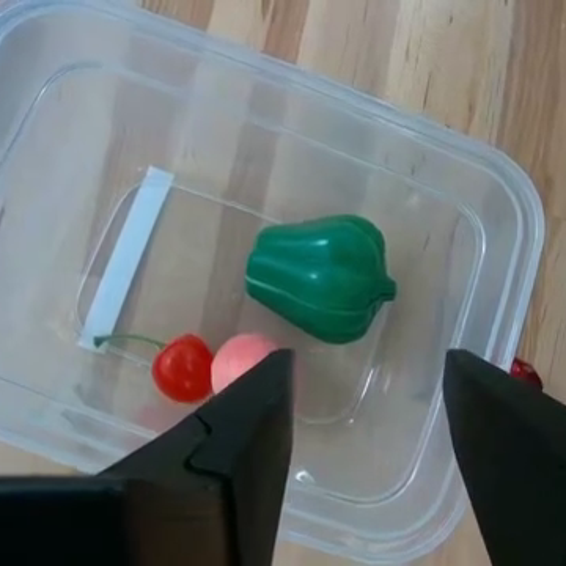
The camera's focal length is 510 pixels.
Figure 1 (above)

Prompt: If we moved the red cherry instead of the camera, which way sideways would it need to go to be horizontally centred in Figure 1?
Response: Right

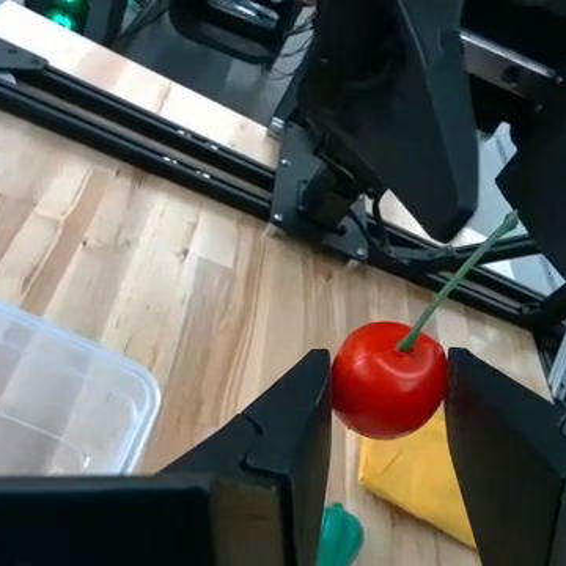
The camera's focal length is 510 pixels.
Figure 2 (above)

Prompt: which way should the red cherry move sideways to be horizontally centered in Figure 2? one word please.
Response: Left

